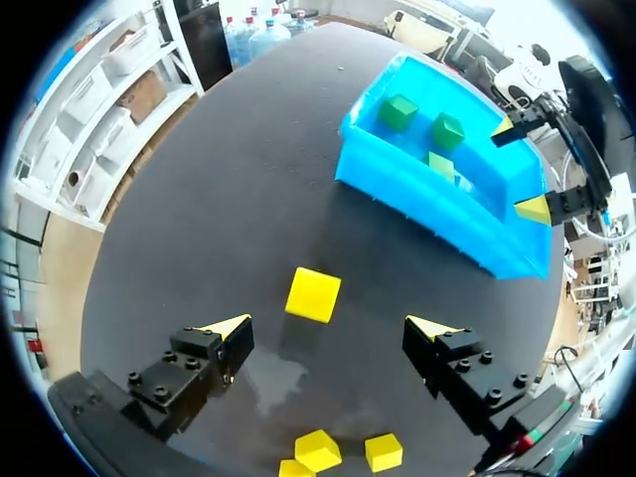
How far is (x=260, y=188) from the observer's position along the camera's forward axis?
0.577ft

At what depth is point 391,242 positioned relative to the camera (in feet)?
0.587

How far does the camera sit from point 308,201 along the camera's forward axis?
17.8 cm

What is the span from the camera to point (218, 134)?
0.184 m

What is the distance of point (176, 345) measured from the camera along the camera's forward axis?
60 millimetres

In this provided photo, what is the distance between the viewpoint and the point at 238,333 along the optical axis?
0.088m

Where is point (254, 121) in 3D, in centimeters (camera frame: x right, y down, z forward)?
(-8.0, -13.2, 19.2)

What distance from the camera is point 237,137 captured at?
0.185 m

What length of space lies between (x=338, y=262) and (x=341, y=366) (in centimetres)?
8.8

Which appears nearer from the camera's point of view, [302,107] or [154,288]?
[154,288]

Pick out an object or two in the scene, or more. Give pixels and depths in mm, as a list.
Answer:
- yellow cube [313, 294]: 135 mm
- dark table [199, 199]: 167 mm
- blue bin [417, 194]: 140 mm

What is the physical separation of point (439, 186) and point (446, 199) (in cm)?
1.3

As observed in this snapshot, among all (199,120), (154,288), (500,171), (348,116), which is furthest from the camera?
(500,171)

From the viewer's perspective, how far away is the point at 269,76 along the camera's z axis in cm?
21.2

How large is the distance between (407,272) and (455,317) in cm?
7.5

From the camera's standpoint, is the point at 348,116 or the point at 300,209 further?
the point at 300,209

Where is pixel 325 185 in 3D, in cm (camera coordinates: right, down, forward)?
(-0.2, -5.2, 18.3)

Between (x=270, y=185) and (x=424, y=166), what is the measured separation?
0.128 metres
